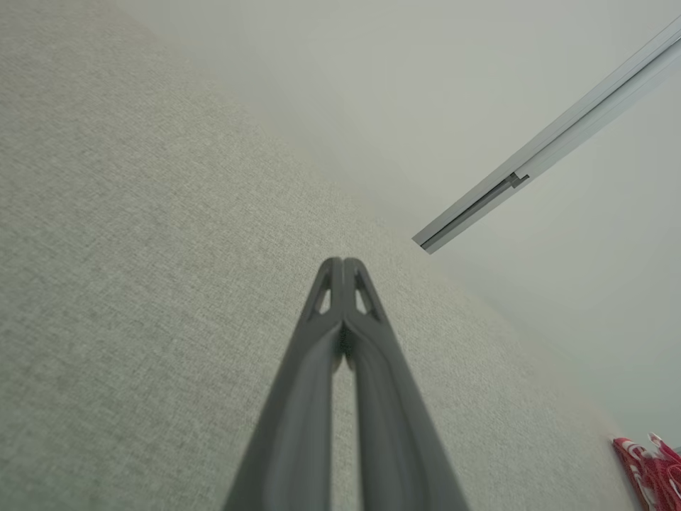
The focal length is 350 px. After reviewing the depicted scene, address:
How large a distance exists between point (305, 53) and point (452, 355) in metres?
0.570

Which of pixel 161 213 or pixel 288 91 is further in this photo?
pixel 288 91

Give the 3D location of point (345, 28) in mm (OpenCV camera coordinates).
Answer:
(8, -391, 582)

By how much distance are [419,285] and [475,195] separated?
421 mm

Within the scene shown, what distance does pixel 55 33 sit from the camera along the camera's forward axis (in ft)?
0.833

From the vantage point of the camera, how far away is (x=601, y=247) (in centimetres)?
71.0

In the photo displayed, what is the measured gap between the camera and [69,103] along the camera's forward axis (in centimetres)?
21.8

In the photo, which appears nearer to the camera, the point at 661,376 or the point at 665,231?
the point at 665,231

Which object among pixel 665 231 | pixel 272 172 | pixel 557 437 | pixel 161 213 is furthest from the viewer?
pixel 665 231

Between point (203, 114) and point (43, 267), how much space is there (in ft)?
0.674

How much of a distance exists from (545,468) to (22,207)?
0.422 metres

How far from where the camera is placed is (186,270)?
19.7cm

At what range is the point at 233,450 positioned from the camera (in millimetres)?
160

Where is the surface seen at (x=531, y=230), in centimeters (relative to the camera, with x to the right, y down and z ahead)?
(40.5, -5.3, 72.0)

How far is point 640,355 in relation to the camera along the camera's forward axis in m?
0.841

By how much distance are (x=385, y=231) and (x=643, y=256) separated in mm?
662

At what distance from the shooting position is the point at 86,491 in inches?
4.84

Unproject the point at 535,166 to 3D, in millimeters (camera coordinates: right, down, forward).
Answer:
(376, -172, 651)

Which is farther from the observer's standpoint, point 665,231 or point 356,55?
point 665,231

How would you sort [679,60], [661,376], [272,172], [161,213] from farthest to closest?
[661,376] → [679,60] → [272,172] → [161,213]

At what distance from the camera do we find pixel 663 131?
57.2 centimetres

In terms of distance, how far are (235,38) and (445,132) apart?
0.424 meters

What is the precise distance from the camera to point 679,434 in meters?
0.970
